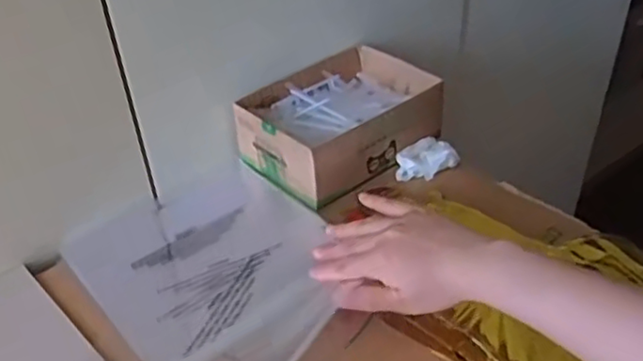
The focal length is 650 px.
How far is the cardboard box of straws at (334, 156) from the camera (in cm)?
67.5
